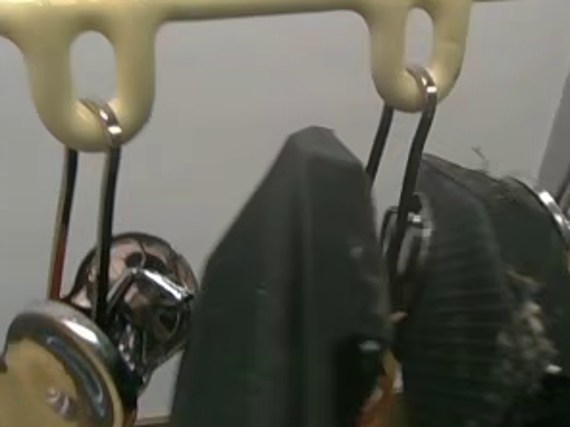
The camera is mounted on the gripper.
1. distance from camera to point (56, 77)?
10.2cm or so.
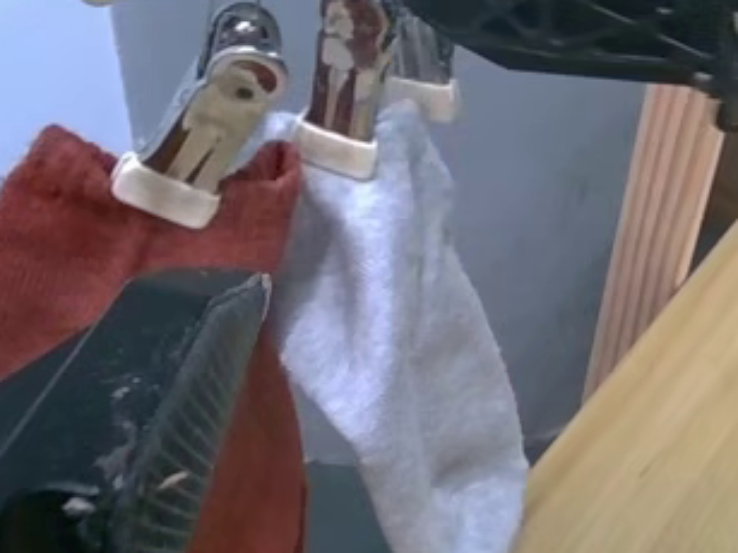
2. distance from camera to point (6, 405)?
7.4cm or so.
